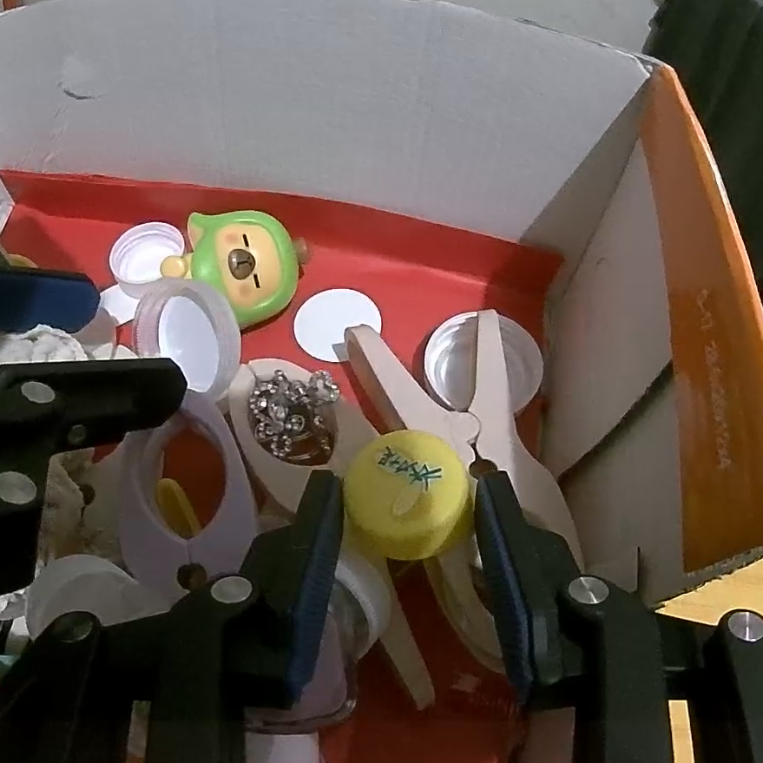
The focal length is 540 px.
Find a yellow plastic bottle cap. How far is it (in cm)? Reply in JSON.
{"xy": [406, 506], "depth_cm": 11.1}
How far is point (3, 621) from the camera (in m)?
0.097
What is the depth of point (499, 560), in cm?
8.7
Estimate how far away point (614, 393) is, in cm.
13.1
